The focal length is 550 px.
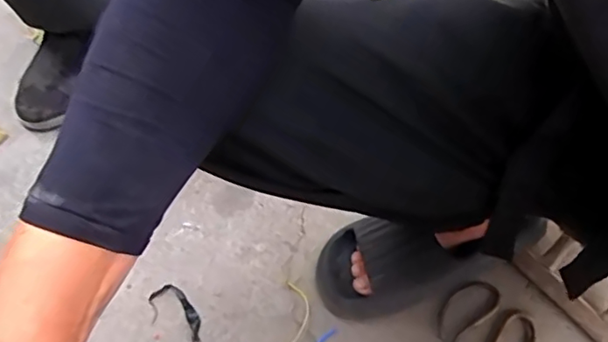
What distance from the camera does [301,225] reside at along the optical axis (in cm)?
74.8

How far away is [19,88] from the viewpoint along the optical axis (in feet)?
3.011

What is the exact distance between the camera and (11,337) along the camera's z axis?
10.11 inches

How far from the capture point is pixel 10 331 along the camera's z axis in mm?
257

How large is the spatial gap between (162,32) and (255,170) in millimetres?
148

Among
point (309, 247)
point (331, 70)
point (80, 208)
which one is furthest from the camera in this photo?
point (309, 247)

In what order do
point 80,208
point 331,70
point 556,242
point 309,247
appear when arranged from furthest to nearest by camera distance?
point 309,247
point 556,242
point 331,70
point 80,208

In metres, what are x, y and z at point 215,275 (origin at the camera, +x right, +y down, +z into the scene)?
(-0.106, 0.132, 0.723)

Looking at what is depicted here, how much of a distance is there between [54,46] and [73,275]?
721mm

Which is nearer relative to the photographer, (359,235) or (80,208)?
(80,208)

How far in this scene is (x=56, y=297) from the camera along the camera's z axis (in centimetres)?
26.9

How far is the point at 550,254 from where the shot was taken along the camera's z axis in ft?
2.151

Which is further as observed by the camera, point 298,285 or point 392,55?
point 298,285

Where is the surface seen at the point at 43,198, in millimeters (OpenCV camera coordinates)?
(-116, 12, 275)

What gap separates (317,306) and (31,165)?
1.645 ft

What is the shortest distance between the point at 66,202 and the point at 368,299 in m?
0.428

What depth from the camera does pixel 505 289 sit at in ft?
2.145

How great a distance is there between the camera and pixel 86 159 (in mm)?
282

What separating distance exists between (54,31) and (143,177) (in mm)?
683

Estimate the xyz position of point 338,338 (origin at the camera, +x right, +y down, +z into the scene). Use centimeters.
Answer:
(4.5, 19.9, 65.3)

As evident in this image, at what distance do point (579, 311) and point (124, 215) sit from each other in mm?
551

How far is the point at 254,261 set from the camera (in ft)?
2.389
